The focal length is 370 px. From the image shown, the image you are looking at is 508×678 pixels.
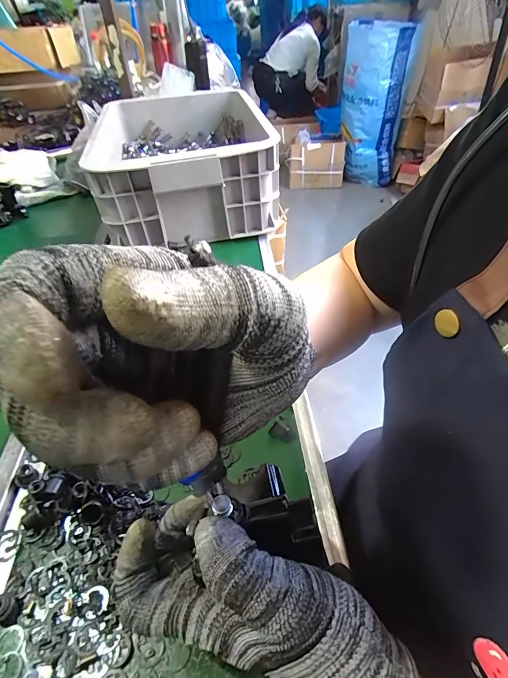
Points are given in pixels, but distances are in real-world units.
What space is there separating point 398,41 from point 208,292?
5.393 ft

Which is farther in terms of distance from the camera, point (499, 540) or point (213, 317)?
point (499, 540)

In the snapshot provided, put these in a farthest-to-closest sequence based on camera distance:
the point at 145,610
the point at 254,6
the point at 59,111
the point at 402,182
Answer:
the point at 254,6, the point at 402,182, the point at 59,111, the point at 145,610

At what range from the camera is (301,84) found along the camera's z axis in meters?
2.14

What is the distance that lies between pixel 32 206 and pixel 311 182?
5.193ft

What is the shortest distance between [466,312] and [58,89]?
1.02 m

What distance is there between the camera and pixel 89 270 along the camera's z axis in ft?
0.36

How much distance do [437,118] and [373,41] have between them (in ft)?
1.23

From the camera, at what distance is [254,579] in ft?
0.50

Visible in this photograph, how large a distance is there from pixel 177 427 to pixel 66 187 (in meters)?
0.75

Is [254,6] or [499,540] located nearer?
[499,540]

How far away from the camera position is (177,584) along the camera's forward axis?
18.9cm

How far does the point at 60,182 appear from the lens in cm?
71.6

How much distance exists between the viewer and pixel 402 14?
4.868 ft

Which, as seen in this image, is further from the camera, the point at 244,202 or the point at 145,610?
the point at 244,202

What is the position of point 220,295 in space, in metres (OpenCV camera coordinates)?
(-0.009, -0.012, 0.103)

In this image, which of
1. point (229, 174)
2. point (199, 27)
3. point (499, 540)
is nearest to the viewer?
point (499, 540)

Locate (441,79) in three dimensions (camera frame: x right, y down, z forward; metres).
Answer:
(0.678, -0.938, 1.346)

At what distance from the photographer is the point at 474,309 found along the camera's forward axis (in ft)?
0.63

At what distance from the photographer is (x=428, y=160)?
142.6 centimetres

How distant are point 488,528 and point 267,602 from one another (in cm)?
9.7

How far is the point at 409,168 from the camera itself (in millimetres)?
1770

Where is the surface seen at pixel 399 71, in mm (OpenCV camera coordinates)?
(549, -1009, 1407)
